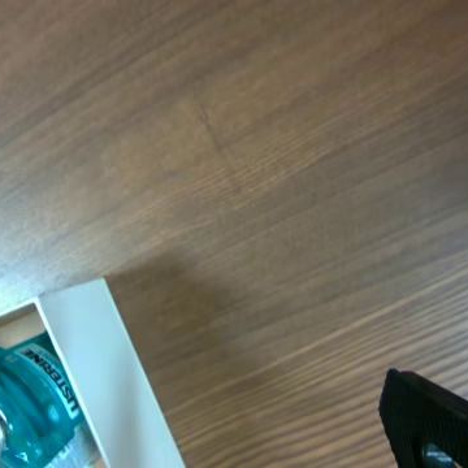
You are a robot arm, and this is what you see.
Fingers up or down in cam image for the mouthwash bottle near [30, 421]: Down.
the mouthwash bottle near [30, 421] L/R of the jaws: Left.
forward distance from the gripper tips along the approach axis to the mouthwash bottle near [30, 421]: 3.8 inches.
